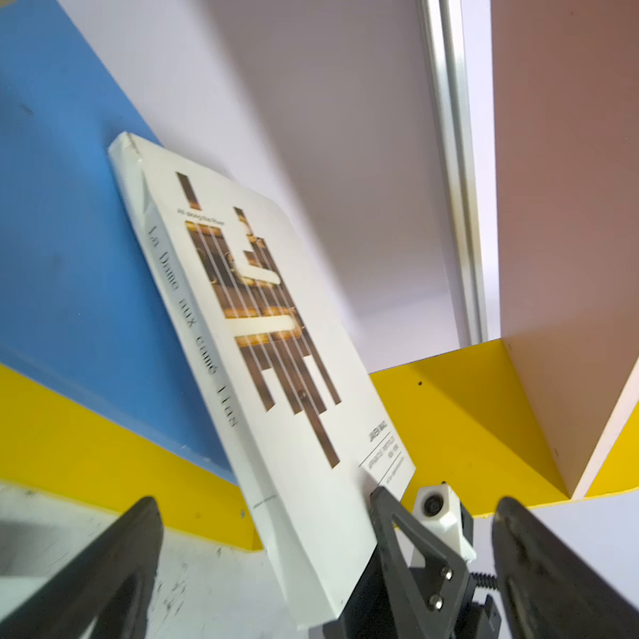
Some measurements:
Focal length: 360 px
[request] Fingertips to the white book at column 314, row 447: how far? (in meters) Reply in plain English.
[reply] The white book is located 0.128 m from the end effector's fingertips.
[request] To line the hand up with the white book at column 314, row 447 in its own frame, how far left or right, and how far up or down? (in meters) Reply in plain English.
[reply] The in-plane displacement from the gripper axis to the white book at column 314, row 447 amounts to 0.011 m left and 0.079 m down.
